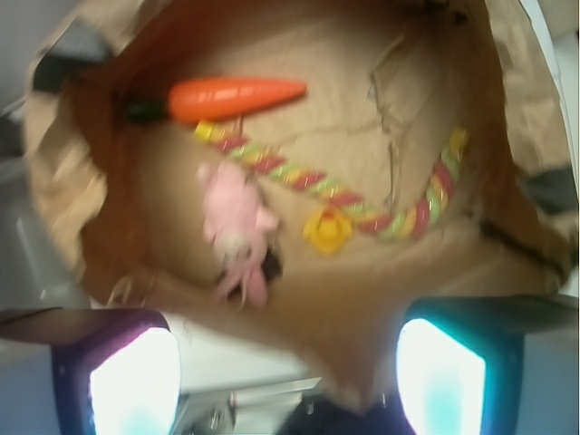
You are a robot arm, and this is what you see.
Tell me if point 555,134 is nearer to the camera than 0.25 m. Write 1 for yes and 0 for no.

1

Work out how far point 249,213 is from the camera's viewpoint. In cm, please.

It's 20.7 cm away.

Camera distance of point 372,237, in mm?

Depth: 231 mm.

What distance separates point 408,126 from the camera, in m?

Roughly 0.219 m from the viewpoint.

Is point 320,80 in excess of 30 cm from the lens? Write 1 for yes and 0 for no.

0

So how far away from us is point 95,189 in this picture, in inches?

That's 5.7 in.

